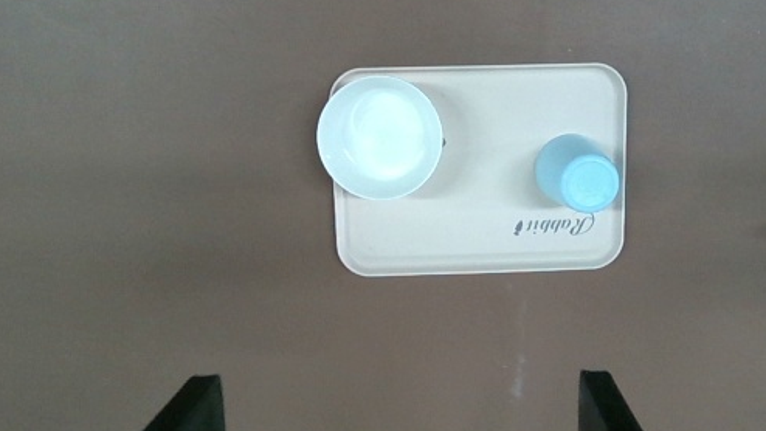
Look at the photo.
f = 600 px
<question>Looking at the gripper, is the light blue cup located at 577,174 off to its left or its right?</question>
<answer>Right</answer>
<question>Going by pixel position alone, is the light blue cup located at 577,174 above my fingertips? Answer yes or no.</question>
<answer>Yes</answer>
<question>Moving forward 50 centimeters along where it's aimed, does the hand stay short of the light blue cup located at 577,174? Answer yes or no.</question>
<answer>No</answer>
